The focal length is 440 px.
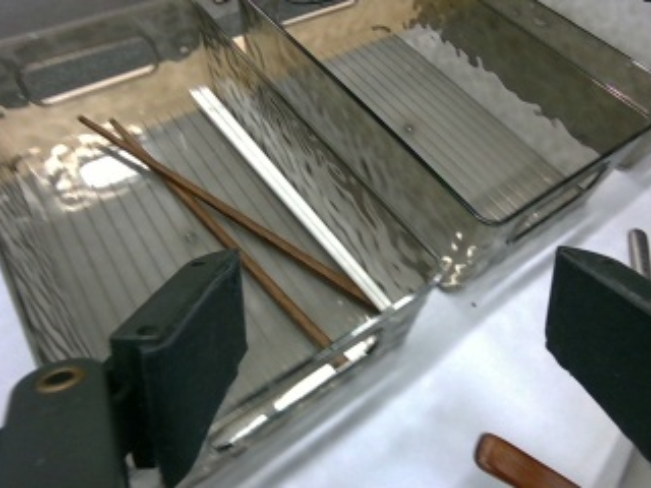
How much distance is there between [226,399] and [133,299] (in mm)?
81

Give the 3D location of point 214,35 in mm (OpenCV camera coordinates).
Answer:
(-72, -137, 296)

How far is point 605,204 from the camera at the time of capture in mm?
315

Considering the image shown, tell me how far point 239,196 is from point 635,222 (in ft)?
0.940

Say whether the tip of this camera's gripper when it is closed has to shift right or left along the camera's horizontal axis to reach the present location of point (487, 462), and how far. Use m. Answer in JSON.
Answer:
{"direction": "right", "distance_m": 0.049}

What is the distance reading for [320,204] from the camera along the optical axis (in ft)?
0.901

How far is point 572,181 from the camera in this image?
227 millimetres

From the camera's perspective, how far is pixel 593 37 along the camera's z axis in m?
0.303

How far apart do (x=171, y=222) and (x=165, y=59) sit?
0.403 feet

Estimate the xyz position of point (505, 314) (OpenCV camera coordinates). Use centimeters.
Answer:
(11.1, 4.3, 26.3)

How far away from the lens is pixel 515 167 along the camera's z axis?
0.327 m

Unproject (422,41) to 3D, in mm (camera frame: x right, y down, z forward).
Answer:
(88, -184, 394)

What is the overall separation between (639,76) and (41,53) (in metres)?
0.390

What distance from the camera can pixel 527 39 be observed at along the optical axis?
0.301 m

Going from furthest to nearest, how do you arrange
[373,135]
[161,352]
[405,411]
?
[373,135] > [405,411] > [161,352]

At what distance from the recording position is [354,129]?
26.7 cm

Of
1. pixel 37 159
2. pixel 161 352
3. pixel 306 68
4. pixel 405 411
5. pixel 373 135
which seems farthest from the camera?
pixel 37 159

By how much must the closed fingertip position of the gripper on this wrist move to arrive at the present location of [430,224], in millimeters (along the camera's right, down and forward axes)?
(40, -18, 133)

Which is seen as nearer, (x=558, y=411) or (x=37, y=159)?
(x=558, y=411)

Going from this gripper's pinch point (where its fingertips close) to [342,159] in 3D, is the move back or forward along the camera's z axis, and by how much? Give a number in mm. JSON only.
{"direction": "forward", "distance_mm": 115}

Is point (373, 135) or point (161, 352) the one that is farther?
point (373, 135)

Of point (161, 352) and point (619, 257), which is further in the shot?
point (619, 257)

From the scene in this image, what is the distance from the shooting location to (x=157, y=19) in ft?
0.983

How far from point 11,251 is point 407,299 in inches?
6.73

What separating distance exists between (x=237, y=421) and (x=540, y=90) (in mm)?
298

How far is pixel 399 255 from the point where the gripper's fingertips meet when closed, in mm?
109

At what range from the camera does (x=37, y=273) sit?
229mm
